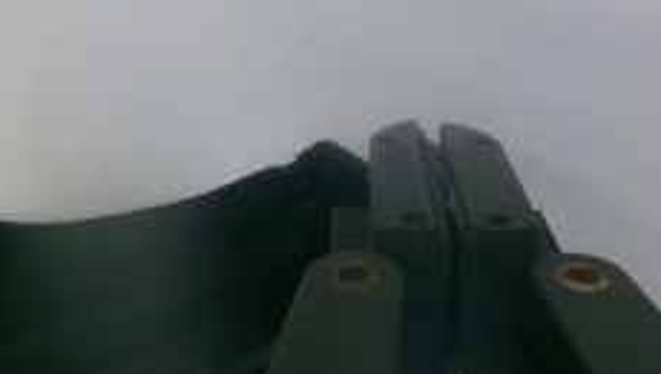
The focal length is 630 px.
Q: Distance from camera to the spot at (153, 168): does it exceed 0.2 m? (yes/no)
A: No
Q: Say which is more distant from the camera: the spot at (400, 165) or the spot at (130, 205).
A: The spot at (130, 205)
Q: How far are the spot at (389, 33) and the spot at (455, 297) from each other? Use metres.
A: 0.075 m
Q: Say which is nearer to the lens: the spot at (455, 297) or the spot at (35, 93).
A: The spot at (455, 297)
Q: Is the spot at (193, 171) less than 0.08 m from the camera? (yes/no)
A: No
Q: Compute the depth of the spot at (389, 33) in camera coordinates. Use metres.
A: 0.140 m
